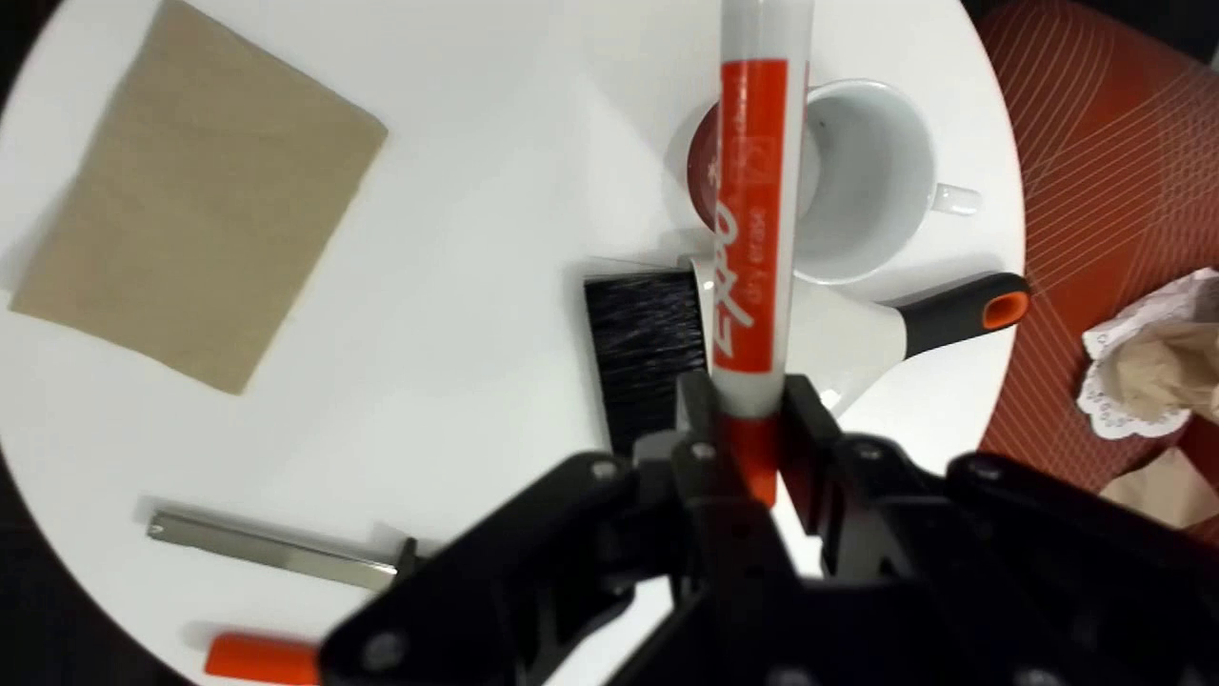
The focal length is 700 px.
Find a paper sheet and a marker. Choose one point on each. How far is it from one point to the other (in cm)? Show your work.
Paper sheet: pixel (205, 201), depth ≈ 34.0 cm
Marker: pixel (757, 239), depth ≈ 14.6 cm
Difference across the image ≈ 23.4 cm
Depth difference = 34.0 - 14.6 = 19.4 cm
Total distance = sqrt(difference across the image^2 + depth difference^2) = sqrt(23.4^2 + 19.4^2) = 30.4 cm
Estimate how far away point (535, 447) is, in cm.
43.7
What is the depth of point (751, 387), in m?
0.156
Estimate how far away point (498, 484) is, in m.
0.441
